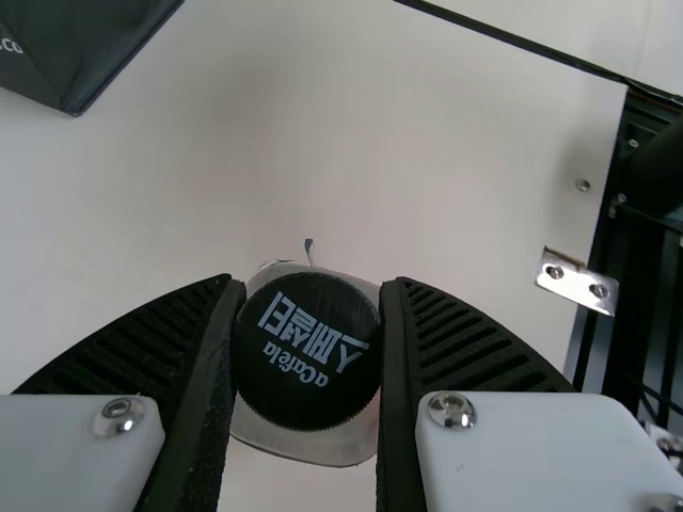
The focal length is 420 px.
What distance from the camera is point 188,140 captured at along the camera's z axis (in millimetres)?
375

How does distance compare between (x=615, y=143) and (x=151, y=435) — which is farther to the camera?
(x=615, y=143)

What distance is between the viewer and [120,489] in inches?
2.21

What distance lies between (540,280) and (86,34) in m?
0.44

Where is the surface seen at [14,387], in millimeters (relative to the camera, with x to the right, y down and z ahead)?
(-232, 98, 292)

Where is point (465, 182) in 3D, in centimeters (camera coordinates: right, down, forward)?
(11.5, -6.1, 38.4)

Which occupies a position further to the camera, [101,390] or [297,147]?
[297,147]

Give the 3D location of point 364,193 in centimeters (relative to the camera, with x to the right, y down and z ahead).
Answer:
(2.0, -5.0, 37.1)

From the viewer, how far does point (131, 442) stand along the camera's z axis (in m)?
0.06

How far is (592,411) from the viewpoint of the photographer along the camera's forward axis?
6.7 cm

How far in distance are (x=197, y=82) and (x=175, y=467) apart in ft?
1.32

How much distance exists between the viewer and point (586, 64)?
450mm

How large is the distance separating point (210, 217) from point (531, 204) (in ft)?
0.94

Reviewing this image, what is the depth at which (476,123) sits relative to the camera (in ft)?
1.34

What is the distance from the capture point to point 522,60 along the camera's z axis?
1.462ft

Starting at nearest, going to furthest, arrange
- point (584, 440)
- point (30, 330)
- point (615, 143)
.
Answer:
1. point (584, 440)
2. point (30, 330)
3. point (615, 143)

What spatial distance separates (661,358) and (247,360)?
0.35 meters

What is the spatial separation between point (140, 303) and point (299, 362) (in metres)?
0.26

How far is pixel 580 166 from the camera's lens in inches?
15.79

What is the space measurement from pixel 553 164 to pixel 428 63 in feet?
0.54

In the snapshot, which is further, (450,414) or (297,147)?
(297,147)

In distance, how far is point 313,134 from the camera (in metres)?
0.39

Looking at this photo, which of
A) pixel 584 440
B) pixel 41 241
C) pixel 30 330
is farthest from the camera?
pixel 41 241
